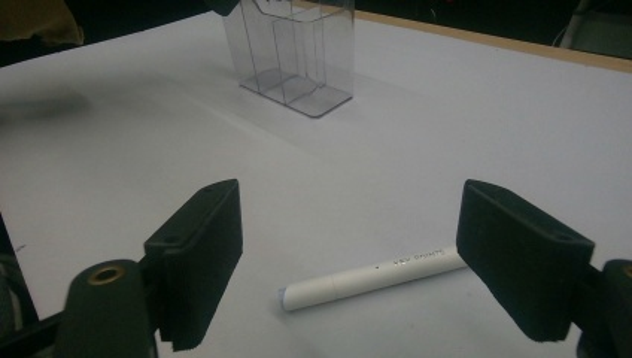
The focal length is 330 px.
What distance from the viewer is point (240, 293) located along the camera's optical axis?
173mm

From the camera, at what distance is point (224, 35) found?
0.523 metres

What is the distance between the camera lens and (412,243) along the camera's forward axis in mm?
191

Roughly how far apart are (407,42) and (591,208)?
316 millimetres

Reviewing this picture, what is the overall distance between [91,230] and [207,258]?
0.187 meters

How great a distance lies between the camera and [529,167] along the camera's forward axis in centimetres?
23.6

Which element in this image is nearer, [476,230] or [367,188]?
[476,230]

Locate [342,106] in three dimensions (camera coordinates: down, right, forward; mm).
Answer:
(-71, 26, 319)

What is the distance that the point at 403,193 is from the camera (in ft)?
0.735

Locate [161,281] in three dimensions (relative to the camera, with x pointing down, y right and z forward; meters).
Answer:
(0.020, -0.031, 0.064)

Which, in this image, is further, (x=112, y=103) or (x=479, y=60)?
(x=479, y=60)

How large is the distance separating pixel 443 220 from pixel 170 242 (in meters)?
0.177

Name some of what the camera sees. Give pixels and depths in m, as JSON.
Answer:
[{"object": "pen", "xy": [373, 281], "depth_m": 0.164}]

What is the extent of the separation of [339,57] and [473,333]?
0.773 feet

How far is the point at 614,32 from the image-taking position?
1.328 meters

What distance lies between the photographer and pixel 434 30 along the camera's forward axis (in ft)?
1.746

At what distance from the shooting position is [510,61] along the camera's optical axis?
37.2 centimetres

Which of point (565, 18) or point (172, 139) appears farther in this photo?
point (565, 18)
